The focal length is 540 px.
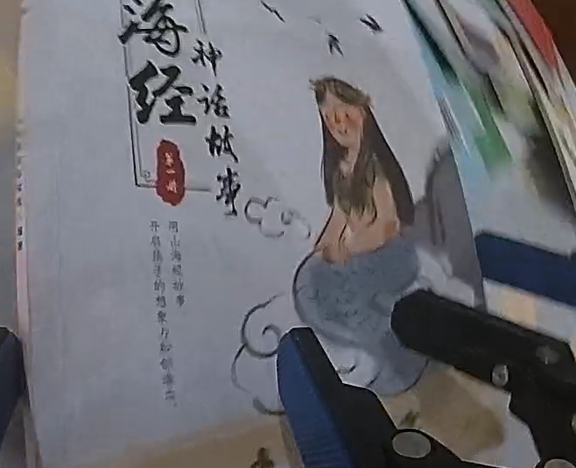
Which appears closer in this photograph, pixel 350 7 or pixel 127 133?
pixel 127 133

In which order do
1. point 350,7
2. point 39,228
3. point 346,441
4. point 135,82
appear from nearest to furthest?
point 346,441
point 39,228
point 135,82
point 350,7

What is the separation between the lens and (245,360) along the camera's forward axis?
0.477 ft

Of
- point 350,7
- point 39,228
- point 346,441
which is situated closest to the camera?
point 346,441

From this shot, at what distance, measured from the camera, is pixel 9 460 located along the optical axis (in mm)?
116

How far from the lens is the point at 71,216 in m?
0.132

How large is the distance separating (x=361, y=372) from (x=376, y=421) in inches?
3.05

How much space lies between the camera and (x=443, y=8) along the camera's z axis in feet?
0.989

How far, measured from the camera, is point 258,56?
17.3 centimetres

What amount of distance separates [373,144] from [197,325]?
9.2 cm

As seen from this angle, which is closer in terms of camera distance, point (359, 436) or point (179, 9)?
point (359, 436)

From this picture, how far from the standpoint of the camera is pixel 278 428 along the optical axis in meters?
0.144

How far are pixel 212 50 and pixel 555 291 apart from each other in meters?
0.156

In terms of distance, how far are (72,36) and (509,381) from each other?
0.533 feet

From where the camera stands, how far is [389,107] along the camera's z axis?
19.9 cm

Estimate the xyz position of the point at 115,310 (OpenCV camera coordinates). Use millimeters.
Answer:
(-43, 20, 131)

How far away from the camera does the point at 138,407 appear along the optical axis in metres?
0.128

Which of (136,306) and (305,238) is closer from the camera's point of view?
(136,306)

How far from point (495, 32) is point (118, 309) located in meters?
0.334

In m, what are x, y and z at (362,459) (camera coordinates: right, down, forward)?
(0.013, 0.035, 0.079)

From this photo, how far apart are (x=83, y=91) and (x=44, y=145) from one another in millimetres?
20

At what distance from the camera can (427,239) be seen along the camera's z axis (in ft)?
0.624

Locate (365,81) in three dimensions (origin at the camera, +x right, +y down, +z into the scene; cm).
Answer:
(3.1, -5.6, 19.5)
